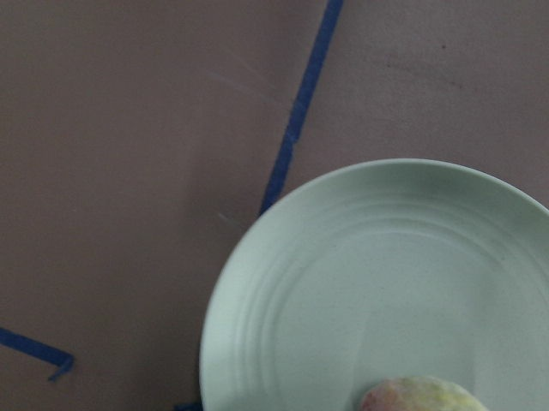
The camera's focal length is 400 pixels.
**Question:** does the spot at pixel 202,19 exceed 20 inches in distance from the camera
True or false?
**Answer:** False

**Question:** Taking depth into account, what's the distance between the spot at pixel 346,333 and the spot at pixel 75,73?
**Answer:** 11.1 inches

**Question:** Let me know how far beyond the spot at pixel 346,333 the spot at pixel 75,73 sits along the viewing direction.
**Answer:** 2.2 inches

**Question:** please estimate depth for the spot at pixel 352,63
**Answer:** 11.3 inches

**Question:** Give an estimate of the distance between the spot at pixel 525,385 and the spot at pixel 63,370.
**Answer:** 12.1 inches

**Question:** For the log: distance between the spot at pixel 202,19 and the spot at pixel 64,219?
**Answer:** 7.3 inches

**Question:** distance from camera to the spot at pixel 63,370?
**Answer:** 11.1 inches

**Question:** Give the depth of the spot at pixel 525,385 relative to the camera.
**Answer:** 9.5 inches

